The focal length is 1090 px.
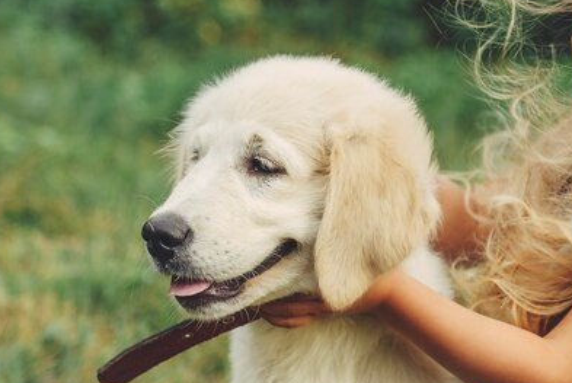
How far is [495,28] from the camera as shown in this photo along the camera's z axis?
8.85 ft

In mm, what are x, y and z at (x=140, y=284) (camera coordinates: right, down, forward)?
(-521, 333, 3915)

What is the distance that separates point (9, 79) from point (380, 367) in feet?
15.9

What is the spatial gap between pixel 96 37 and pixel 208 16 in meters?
0.92

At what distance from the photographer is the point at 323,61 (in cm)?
235

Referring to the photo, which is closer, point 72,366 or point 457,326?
point 457,326

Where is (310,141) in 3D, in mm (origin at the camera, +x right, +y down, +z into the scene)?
(49, -99, 2162)

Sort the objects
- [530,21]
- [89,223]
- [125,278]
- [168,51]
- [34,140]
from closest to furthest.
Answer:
1. [530,21]
2. [125,278]
3. [89,223]
4. [34,140]
5. [168,51]

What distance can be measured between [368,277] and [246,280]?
0.79 ft

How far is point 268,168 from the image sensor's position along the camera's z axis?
217 centimetres

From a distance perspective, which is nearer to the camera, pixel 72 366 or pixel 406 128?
pixel 406 128

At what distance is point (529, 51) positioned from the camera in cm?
417

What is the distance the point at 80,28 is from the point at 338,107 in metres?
6.77

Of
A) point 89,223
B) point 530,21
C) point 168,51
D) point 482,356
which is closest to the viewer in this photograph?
point 482,356

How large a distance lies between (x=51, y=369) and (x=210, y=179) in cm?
155

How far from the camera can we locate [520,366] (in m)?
2.10

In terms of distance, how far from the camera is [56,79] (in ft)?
22.2

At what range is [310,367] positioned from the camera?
2.29m

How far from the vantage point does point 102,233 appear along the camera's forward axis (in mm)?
4494

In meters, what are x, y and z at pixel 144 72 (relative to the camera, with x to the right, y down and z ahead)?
(-0.95, -0.81, 7.34)

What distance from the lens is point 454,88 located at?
6.40 meters

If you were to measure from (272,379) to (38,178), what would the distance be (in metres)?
3.01

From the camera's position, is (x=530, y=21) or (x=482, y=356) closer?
(x=482, y=356)
